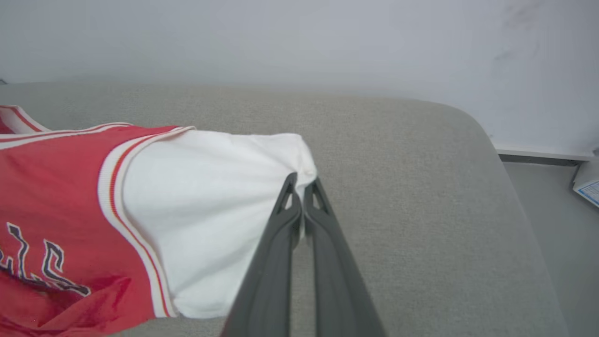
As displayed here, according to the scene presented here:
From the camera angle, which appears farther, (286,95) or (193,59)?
(193,59)

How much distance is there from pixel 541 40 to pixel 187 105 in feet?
2.325

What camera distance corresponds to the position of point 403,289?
242mm

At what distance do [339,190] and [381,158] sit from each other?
86 mm

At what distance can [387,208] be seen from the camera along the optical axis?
0.955 feet

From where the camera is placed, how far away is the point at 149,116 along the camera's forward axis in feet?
1.250

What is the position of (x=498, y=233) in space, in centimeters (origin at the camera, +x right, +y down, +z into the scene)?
(25.4, 8.7, 28.2)

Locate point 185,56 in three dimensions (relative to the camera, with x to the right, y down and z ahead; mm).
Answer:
(-272, -262, 544)

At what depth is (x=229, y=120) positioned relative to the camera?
1.227ft

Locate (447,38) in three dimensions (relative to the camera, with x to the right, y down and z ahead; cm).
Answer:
(30.4, -26.0, 45.7)

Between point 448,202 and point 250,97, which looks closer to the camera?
point 448,202

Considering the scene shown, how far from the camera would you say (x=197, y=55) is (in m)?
0.541

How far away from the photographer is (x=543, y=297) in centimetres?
24.4

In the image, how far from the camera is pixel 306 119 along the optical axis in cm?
37.9

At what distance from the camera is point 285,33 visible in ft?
1.577

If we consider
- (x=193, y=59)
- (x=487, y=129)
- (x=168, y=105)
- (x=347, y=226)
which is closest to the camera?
(x=347, y=226)

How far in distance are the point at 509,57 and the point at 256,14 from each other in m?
0.546

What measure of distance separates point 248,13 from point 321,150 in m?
0.335

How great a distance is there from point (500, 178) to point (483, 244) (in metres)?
0.122

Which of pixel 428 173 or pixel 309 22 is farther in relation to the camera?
pixel 309 22

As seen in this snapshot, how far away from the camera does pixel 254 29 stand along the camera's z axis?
18.91 inches

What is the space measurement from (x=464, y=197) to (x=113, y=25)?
762 millimetres

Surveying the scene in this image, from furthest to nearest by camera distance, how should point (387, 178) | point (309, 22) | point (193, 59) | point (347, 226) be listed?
1. point (193, 59)
2. point (309, 22)
3. point (387, 178)
4. point (347, 226)
